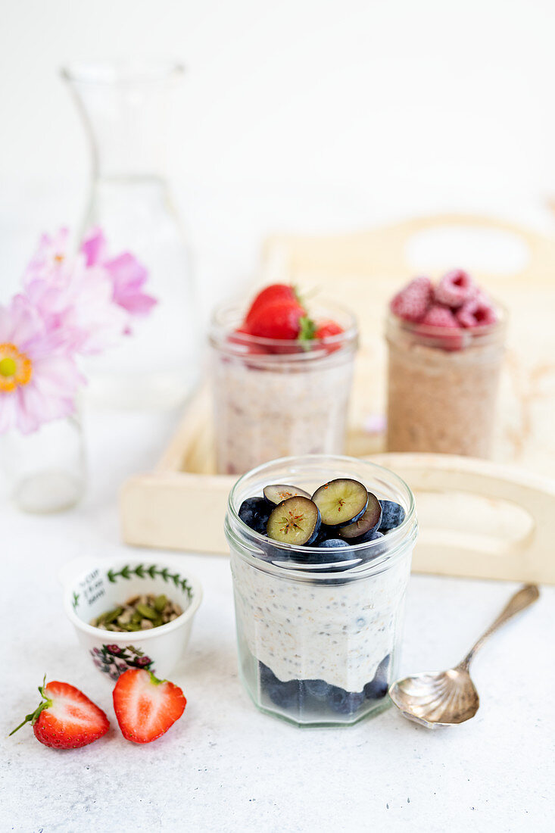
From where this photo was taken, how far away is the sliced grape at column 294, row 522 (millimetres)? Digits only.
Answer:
532
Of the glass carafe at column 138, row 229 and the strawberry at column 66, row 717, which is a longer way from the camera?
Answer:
glass carafe
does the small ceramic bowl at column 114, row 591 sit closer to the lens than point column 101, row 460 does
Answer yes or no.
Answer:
Yes
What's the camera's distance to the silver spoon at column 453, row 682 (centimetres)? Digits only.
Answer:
58.1
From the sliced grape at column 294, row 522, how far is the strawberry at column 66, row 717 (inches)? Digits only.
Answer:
5.1
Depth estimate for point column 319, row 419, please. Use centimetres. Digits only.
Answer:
69.5
